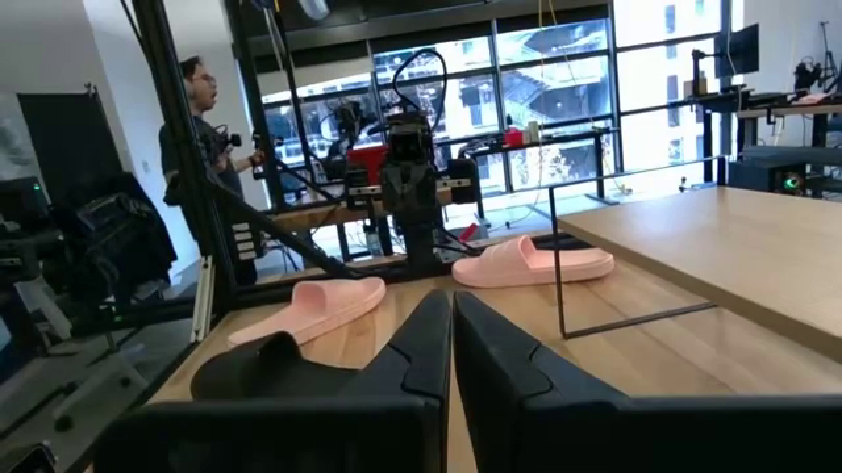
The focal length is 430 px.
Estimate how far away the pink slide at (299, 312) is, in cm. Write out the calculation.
Real span ≈ 24.1 cm
Edges: (229, 344), (379, 278)
Apparent span = √((379 − 229)² + (344 − 278)²) = 164 px
Depth = focal length × real span ÷ apparent span = 430 × 24.1 ÷ 164 = 63.2 cm
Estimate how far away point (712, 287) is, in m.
0.25
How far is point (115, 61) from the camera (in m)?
2.55
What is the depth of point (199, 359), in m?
0.59
